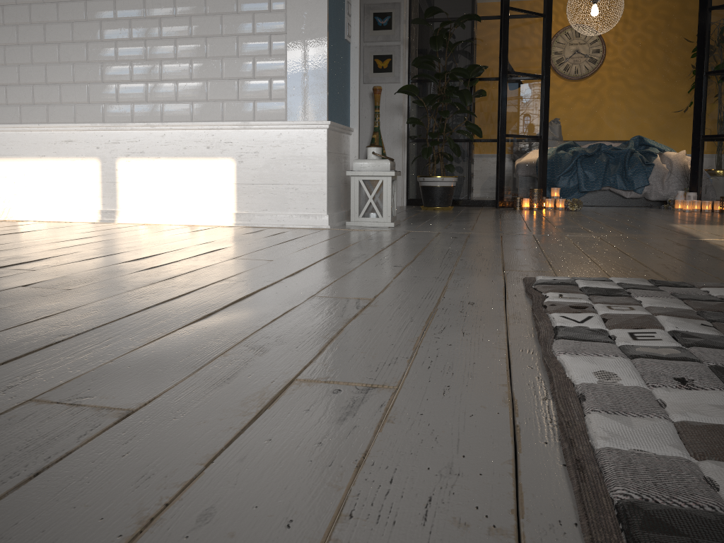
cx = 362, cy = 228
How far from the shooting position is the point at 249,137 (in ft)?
11.7

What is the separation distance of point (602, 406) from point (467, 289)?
896 mm

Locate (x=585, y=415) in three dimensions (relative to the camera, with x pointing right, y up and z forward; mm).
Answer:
(273, -228, 763)

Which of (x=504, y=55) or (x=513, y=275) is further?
(x=504, y=55)

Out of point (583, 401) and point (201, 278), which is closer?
point (583, 401)

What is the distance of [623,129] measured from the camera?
8206 mm

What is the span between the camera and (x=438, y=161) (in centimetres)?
566

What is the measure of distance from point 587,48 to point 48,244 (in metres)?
7.42

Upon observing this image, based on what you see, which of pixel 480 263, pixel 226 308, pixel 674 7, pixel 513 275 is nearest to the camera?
pixel 226 308

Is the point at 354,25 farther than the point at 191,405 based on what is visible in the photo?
Yes

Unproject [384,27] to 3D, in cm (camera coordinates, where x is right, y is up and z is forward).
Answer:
(22, 191, 596)

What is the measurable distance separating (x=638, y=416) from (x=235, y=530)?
1.60 ft

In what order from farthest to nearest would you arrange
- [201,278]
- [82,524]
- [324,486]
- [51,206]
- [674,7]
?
[674,7] → [51,206] → [201,278] → [324,486] → [82,524]

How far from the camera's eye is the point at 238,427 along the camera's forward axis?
75 centimetres

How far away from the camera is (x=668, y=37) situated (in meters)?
8.01

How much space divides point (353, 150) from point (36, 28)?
80.7 inches

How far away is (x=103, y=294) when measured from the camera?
1568 millimetres

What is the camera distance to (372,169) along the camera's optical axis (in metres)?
3.65

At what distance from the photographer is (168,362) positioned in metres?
1.01

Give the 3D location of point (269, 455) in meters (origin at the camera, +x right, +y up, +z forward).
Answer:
(-0.10, -0.25, 0.68)

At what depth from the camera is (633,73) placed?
320 inches

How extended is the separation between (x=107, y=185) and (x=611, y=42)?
22.4 ft

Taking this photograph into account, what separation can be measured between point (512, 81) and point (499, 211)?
1.22m
